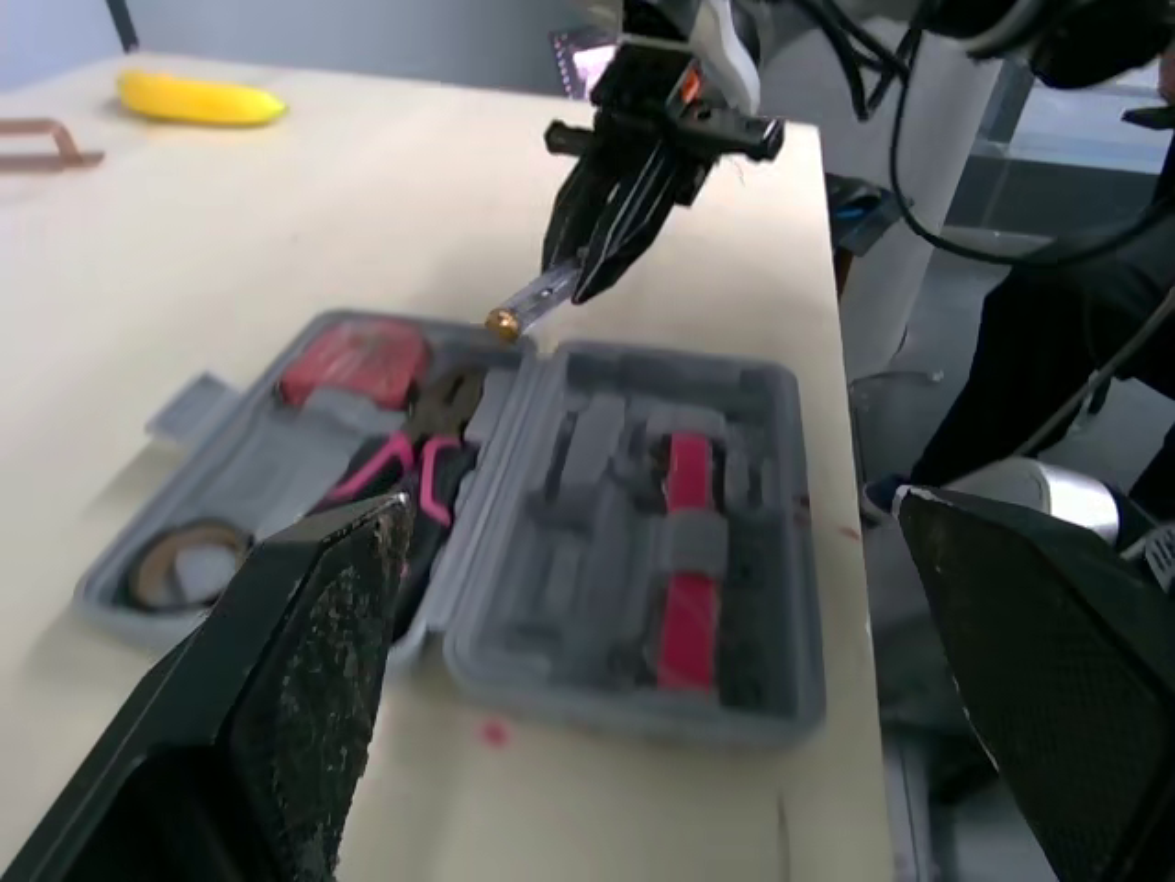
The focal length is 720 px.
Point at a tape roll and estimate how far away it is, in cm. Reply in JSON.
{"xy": [186, 568], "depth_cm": 23.8}
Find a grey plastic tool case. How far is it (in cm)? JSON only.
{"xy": [560, 555], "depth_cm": 25.9}
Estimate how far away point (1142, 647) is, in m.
0.061
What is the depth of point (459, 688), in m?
0.224
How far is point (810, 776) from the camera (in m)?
0.214
